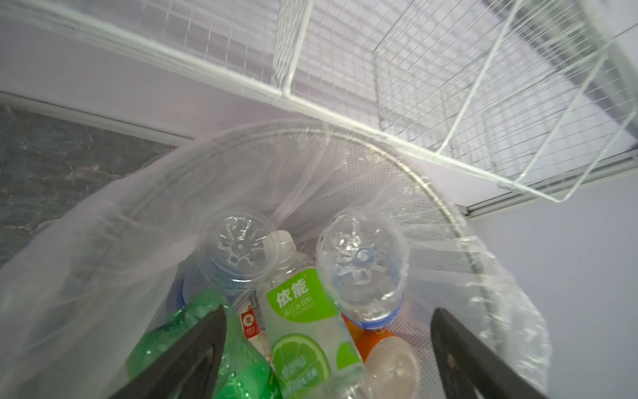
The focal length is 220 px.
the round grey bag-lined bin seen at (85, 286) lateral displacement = Left 8.6 cm.
